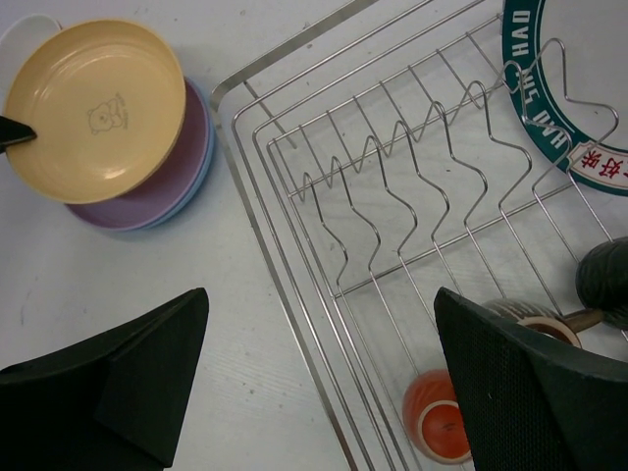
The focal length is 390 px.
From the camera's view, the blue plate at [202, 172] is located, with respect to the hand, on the left.
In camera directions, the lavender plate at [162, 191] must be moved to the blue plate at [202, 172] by 4.7 centimeters right, 2.0 centimeters up and 0.9 centimeters back.
